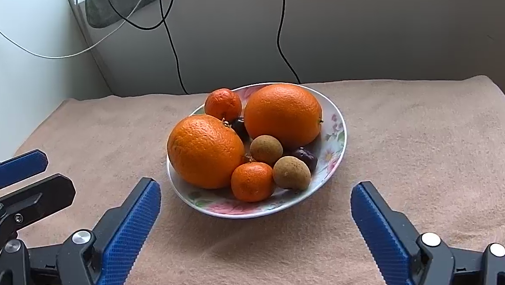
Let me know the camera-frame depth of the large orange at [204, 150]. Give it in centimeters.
The depth is 21.1 centimeters.

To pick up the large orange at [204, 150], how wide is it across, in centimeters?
Something like 6.2 centimeters.

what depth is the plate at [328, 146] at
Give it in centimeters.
Its depth is about 23.9 centimeters.

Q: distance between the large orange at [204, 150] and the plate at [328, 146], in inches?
Roughly 4.4 inches in a straight line.

